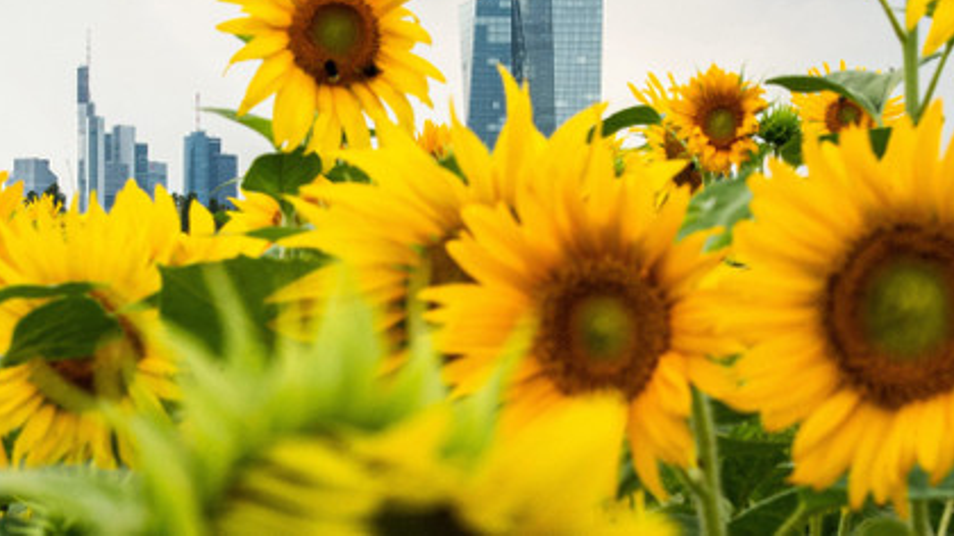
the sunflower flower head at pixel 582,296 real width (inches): 8.5
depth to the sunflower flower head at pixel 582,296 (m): 1.012
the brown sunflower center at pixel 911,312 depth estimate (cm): 106.9
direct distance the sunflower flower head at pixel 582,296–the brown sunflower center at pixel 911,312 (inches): 8.3
